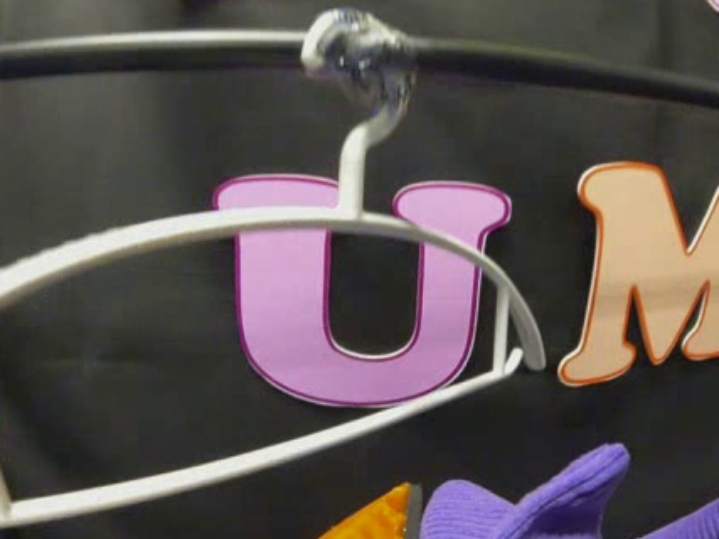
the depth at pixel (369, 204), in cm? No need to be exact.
54 cm
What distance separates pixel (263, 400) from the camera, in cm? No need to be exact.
57 cm
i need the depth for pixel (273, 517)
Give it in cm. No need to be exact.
57 cm
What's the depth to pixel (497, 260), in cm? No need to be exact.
55 cm
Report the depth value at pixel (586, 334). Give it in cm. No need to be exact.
55 cm
